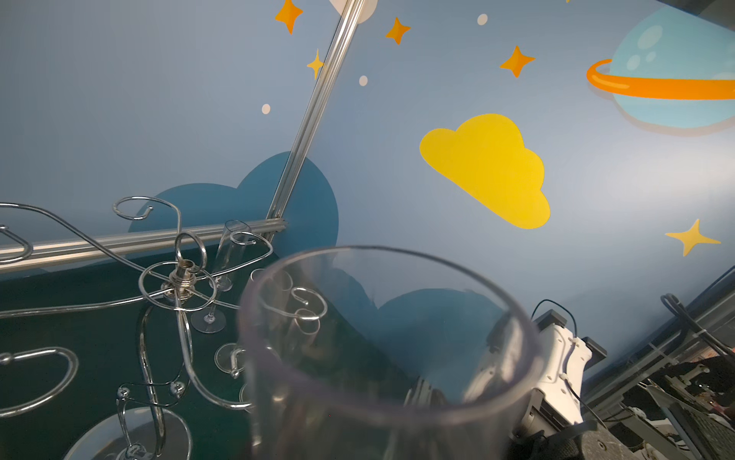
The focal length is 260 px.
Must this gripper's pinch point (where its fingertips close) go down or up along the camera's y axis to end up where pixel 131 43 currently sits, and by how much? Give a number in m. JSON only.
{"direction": "up", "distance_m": 0.359}

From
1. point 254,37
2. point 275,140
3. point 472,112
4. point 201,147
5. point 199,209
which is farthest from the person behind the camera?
point 275,140

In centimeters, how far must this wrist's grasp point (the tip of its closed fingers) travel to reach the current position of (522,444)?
25.7

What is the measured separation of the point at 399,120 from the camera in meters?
0.697

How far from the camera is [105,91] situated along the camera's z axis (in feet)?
1.340

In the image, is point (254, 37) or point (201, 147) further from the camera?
point (201, 147)

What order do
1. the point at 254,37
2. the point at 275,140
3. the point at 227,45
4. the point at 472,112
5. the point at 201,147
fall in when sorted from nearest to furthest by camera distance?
the point at 227,45
the point at 254,37
the point at 201,147
the point at 472,112
the point at 275,140

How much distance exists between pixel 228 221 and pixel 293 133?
31.4 centimetres

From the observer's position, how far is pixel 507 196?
0.628 m

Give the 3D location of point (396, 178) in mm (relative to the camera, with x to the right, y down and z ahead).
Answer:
(96, -205, 731)

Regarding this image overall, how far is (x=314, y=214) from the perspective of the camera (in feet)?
2.840

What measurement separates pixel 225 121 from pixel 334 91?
327 mm

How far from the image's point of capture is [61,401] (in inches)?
14.28

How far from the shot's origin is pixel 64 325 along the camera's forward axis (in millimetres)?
433

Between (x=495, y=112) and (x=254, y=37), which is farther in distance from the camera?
(x=495, y=112)

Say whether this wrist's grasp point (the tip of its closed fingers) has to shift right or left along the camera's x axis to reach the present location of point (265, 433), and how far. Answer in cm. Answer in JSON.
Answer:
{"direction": "left", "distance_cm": 10.5}

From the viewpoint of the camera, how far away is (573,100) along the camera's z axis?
0.547 m

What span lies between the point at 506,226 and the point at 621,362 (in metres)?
0.387

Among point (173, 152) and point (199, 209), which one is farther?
point (199, 209)

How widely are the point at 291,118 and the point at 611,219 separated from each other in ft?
2.701

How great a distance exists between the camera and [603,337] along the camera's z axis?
604 millimetres

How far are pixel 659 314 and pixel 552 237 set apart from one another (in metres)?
0.254

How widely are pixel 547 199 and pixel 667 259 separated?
24.8 cm

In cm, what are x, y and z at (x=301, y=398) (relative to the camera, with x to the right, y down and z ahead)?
(-4.1, 9.0, 17.5)

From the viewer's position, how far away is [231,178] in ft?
2.298

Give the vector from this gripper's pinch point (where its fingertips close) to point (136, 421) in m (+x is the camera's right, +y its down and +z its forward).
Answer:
(-0.328, 0.171, 0.278)

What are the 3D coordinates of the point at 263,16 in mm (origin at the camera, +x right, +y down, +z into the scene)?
(-201, -458, 528)
